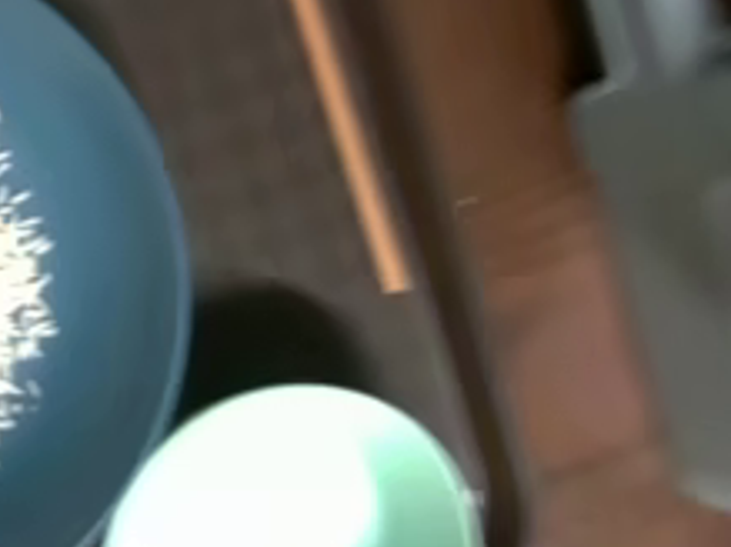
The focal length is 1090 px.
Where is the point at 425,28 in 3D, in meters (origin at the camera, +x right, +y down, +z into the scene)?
(0.019, -0.085, 0.380)

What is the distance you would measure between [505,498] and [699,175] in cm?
13.1

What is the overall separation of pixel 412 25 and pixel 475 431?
144 millimetres

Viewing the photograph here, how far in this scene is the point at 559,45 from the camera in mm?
401

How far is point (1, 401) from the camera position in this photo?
0.330m

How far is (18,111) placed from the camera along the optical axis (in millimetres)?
314

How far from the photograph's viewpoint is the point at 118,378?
318 mm

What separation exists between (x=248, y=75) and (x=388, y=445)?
128 mm

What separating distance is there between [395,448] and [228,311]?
69 mm

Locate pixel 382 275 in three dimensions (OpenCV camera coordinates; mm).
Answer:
(4, 0, 379)

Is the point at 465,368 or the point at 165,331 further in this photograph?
the point at 465,368

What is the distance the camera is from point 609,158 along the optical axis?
39.6 centimetres

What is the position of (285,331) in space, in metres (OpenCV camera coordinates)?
(-0.028, 0.020, 0.367)

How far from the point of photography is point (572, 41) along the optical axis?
403 mm

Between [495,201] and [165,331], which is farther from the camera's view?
[495,201]

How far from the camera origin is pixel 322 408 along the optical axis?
340 mm

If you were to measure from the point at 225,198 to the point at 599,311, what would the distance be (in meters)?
0.147

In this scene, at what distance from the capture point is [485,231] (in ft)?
1.294

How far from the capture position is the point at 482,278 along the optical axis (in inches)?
15.55

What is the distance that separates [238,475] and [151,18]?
153 mm
